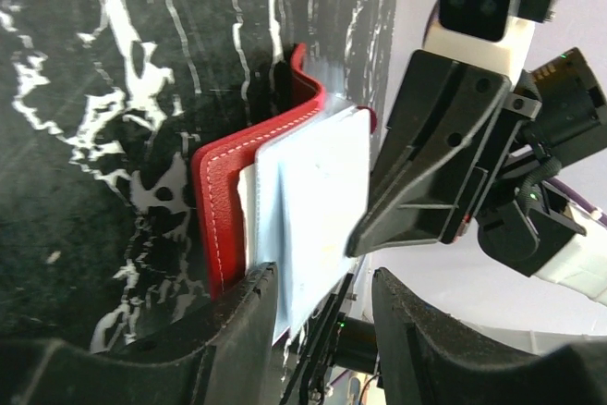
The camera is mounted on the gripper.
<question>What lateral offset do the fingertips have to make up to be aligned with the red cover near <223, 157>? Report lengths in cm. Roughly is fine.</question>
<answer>left 3</answer>
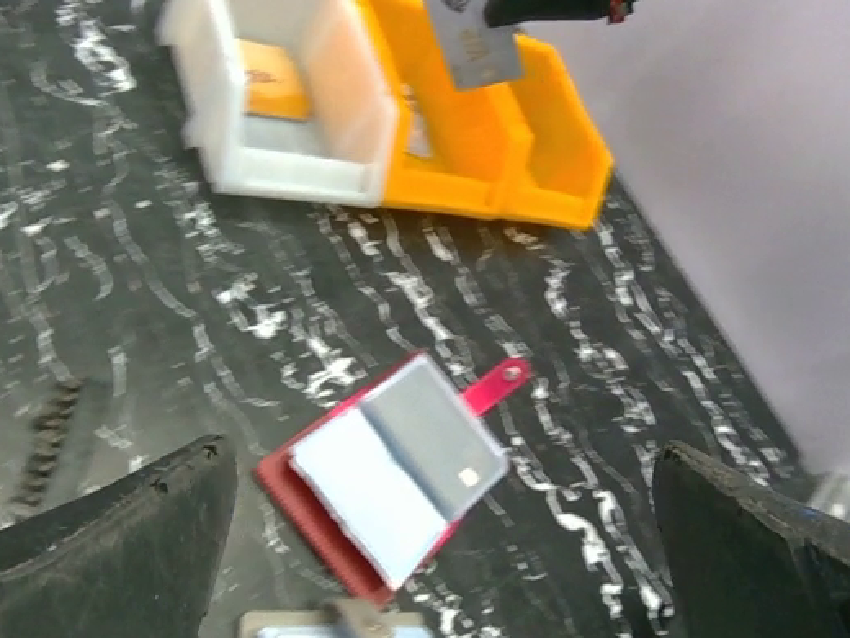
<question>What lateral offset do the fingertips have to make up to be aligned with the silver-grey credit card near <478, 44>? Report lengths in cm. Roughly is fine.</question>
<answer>right 2</answer>
